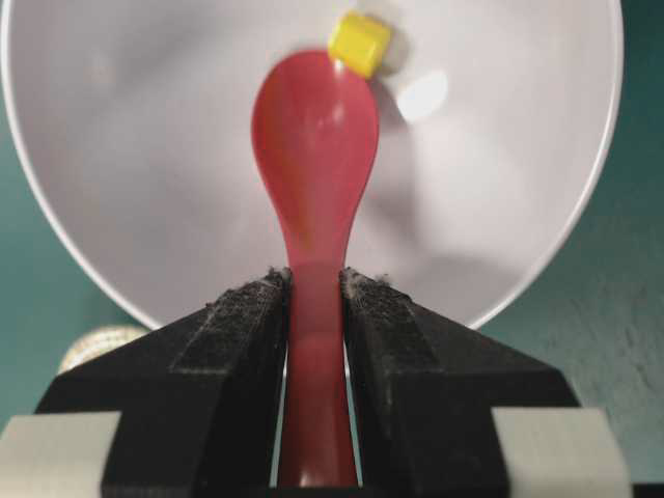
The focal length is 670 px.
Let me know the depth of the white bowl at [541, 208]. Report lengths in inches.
~6.6 in
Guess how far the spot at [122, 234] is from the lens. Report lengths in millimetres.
~196 mm
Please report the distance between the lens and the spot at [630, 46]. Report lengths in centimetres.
~20.8 cm
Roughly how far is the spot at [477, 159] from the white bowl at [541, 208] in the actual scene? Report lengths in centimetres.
~3.4 cm
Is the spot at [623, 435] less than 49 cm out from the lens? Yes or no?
yes
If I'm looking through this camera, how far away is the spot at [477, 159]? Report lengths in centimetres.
~19.6 cm
